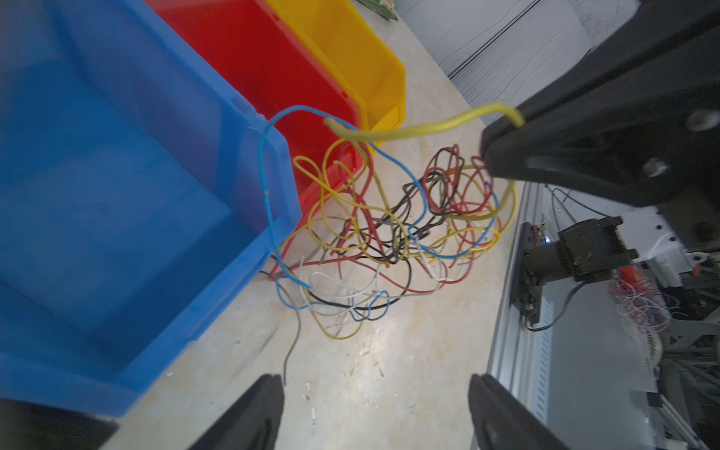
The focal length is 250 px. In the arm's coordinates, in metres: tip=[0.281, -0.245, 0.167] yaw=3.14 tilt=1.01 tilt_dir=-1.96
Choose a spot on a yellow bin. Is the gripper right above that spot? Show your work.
Yellow bin: pixel (331, 29)
Where the gripper would land: (276, 371)
Gap right in the picture ≈ -0.003 m
Gap up in the picture ≈ 0.353 m
Picture right, in the arm's axes = (cos(yaw), sin(yaw)) = (cos(3.14), sin(3.14)) = (-1.000, 0.002)
Picture up, in the arm's axes = (-sin(yaw), cos(yaw)) = (-0.002, -1.000)
Move = gap right · picture right + gap up · picture up = -0.003 · (-1.000, 0.002) + 0.353 · (-0.002, -1.000) = (0.002, -0.353) m
New position = tip + move = (0.281, -0.245) + (0.002, -0.353) = (0.283, -0.598) m
Distance to move = √(0.002² + (-0.353)²) = 0.353 m
Lined up (within 0.02 m)? 0.353 ≥ 0.02, so no
